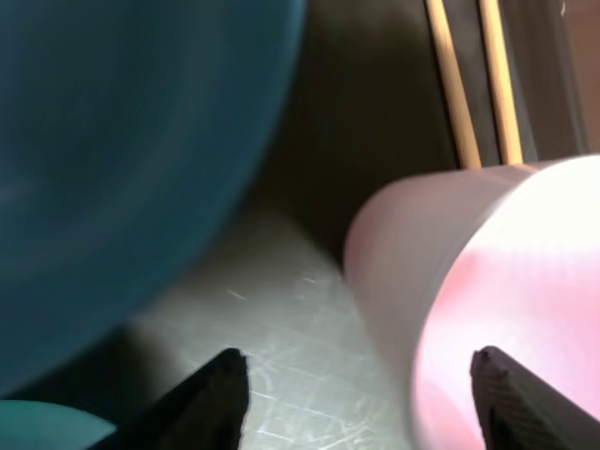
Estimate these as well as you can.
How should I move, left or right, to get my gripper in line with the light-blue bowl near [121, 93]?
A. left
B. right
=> A.
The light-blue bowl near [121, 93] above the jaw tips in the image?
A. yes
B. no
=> A.
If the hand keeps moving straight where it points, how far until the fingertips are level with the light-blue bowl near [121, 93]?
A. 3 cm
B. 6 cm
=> B.
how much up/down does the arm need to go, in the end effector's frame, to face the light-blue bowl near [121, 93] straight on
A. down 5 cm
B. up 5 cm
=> B.
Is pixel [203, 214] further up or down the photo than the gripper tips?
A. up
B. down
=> A.
